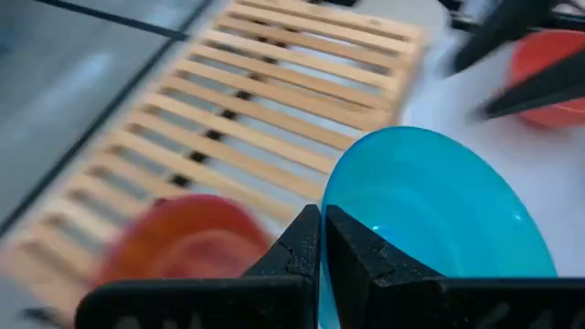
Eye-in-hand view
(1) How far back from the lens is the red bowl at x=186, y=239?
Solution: Maybe 22.1 cm.
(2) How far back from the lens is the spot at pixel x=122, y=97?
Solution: Maybe 168.7 cm.
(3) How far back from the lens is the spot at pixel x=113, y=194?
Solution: Maybe 26.7 cm.
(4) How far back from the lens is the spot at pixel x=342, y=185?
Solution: Maybe 13.4 cm.
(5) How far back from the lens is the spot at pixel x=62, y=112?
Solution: Maybe 167.8 cm.
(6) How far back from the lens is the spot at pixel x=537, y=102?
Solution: Maybe 10.6 cm.
